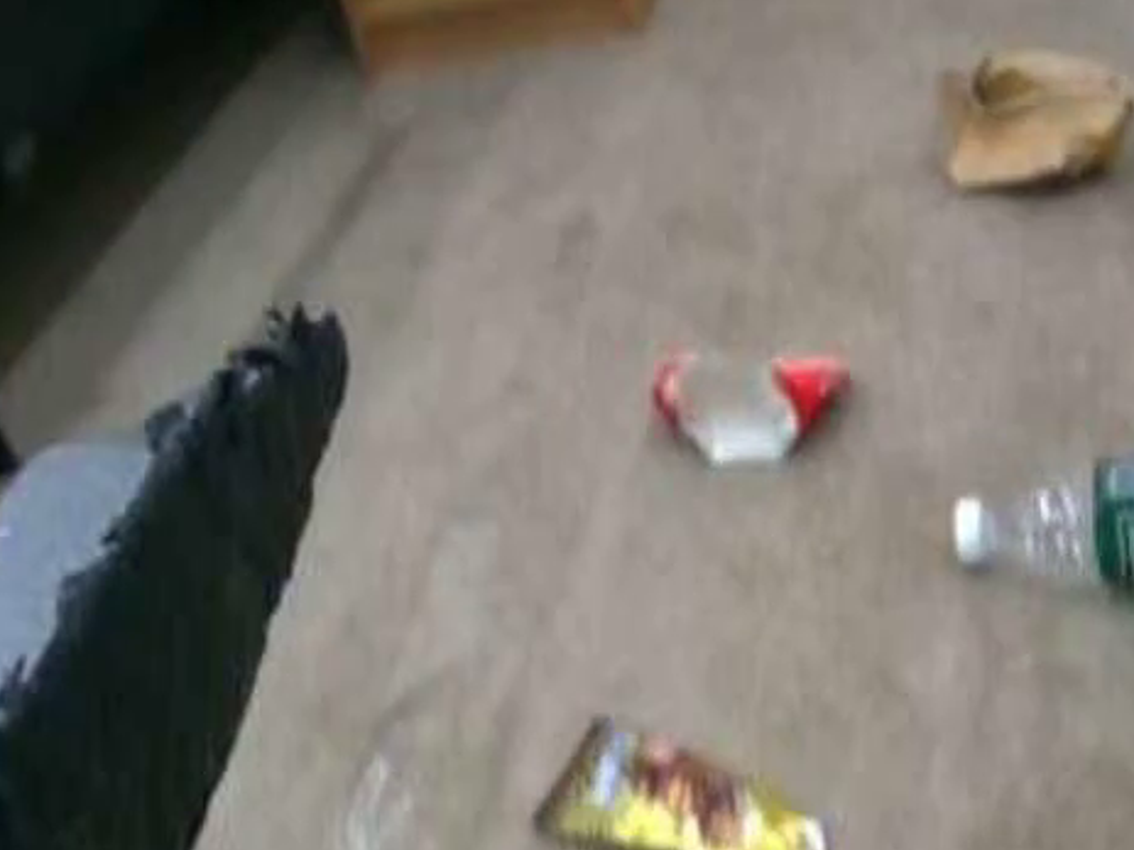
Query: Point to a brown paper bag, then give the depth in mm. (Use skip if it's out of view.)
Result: column 1034, row 118, 1086 mm
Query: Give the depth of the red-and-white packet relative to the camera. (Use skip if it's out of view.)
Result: That's 926 mm.
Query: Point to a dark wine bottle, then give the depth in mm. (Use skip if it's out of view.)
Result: skip
